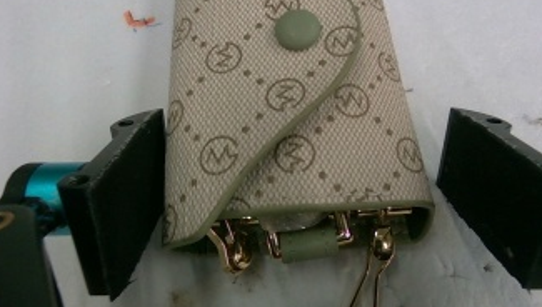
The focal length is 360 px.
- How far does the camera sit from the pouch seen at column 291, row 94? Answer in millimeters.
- 74 mm
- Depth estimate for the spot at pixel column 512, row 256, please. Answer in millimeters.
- 73 mm
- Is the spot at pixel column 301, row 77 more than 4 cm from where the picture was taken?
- Yes
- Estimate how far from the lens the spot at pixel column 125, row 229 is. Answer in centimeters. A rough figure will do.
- 7 cm
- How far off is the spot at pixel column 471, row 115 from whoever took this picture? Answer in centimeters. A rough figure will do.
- 8 cm
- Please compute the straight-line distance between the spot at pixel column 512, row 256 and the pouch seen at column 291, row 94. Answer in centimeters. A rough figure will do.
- 6 cm
